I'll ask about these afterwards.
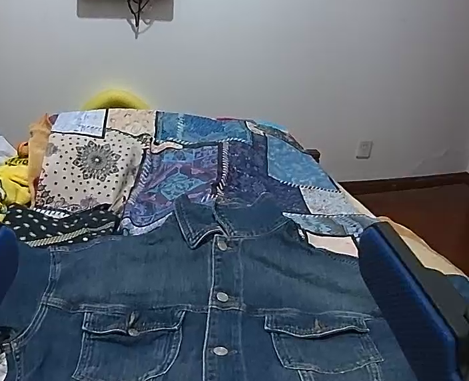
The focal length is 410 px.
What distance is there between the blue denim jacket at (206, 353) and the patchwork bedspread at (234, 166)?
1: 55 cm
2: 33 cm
1
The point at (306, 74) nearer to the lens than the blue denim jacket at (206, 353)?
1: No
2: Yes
1
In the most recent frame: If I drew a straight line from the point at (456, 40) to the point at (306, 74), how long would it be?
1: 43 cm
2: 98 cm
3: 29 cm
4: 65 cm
2
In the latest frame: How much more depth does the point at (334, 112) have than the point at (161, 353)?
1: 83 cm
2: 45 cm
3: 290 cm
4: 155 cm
4
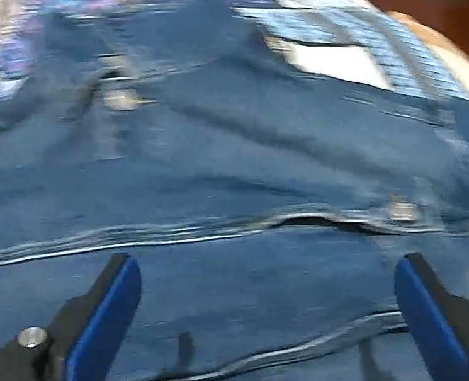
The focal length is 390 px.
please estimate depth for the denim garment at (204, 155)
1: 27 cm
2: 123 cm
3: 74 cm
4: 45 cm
1
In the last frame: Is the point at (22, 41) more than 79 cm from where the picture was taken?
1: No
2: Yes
1
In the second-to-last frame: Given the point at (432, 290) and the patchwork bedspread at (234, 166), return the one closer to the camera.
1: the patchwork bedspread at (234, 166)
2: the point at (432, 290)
2
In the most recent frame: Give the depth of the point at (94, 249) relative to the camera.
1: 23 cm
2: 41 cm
1
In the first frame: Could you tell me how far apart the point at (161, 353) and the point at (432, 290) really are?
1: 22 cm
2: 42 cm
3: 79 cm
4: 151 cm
2
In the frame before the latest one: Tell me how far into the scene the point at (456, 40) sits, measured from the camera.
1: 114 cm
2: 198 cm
2
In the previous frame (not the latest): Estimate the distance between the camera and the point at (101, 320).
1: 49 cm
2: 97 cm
1
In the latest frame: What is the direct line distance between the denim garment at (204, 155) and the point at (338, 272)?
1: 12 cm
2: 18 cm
1
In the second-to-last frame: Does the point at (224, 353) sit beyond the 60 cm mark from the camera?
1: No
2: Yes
1
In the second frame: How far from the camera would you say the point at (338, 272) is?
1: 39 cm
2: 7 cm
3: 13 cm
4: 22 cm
4
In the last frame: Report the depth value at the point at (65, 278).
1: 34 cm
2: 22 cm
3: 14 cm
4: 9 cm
2
